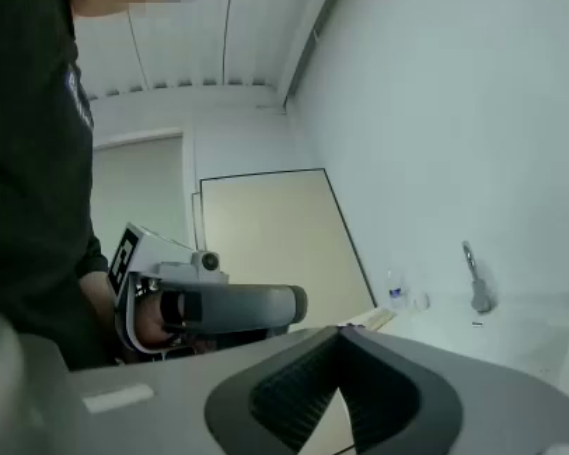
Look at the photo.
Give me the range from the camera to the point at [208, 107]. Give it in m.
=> 1.93 meters
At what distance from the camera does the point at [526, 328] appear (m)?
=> 0.31 meters
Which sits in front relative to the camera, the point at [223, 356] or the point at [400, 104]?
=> The point at [223, 356]
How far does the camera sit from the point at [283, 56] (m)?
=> 1.66 meters
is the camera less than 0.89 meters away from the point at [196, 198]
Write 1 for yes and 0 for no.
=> 0
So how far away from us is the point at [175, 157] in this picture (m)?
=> 1.84 meters
